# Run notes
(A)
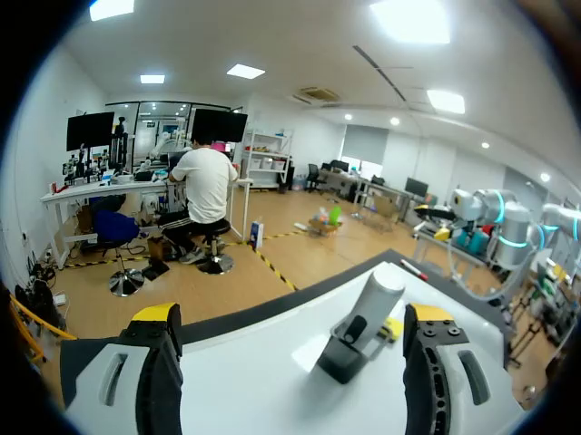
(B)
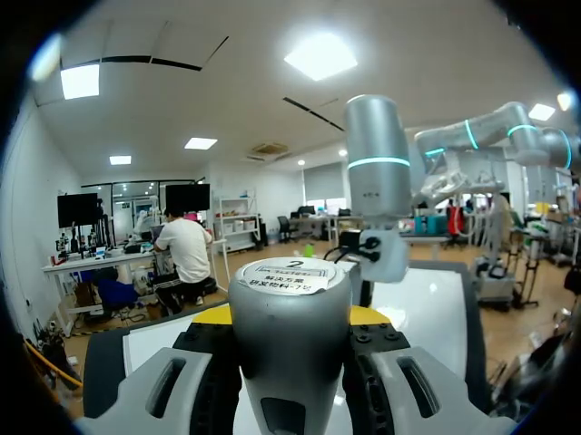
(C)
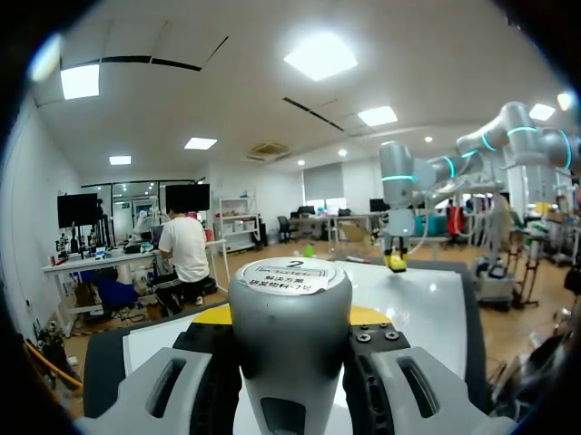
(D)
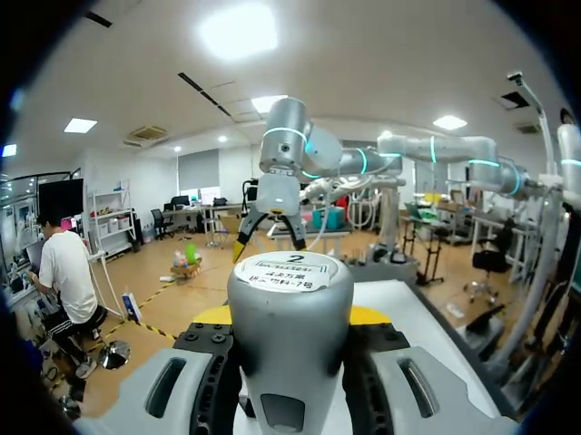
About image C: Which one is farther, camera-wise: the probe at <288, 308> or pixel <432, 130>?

pixel <432, 130>

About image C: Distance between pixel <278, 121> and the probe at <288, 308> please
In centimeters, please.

358

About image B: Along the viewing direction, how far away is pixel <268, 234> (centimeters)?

573

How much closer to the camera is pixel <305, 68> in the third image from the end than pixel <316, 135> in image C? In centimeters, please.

225

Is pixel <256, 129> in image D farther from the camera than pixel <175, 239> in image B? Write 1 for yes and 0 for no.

1

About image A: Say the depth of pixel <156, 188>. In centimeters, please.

129

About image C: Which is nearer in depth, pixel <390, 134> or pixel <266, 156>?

pixel <390, 134>

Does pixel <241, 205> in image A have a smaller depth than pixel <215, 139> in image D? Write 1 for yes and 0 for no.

1

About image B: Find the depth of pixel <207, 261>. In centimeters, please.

172

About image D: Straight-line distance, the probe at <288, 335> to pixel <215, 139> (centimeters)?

507

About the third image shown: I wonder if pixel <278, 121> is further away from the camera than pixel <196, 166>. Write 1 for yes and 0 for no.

0

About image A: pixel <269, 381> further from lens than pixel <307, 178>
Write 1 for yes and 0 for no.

0

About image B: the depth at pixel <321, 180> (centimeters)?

585

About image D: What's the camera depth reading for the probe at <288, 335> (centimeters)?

6

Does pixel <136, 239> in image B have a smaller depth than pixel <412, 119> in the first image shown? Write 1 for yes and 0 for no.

1

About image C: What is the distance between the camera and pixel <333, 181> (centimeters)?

567

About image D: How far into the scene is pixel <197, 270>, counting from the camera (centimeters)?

254

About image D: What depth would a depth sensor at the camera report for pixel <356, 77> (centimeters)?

195

